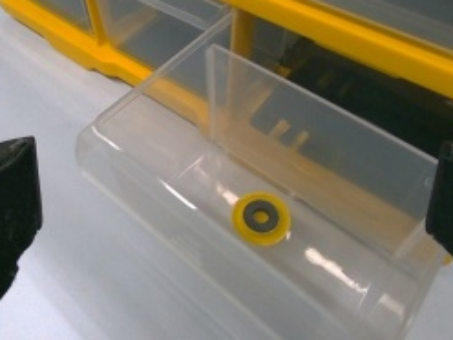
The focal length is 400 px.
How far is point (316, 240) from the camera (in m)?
0.22
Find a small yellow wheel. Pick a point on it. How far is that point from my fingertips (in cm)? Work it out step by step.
Where the fingertips would meet: at (224, 143), depth: about 11.2 cm
Small yellow wheel: at (260, 212), depth: about 20.5 cm
Forward = object depth - fingertip depth = 20.5 - 11.2 = 9.3 cm
Right of the fingertips: about 2.6 cm
Down from the fingertips: about 4.1 cm
Distance = sqrt(forward^2 + right^2 + down^2) = sqrt(9.3^2 + 2.6^2 + 4.1^2) = 10.5 cm
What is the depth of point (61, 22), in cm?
32.6
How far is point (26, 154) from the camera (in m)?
0.08
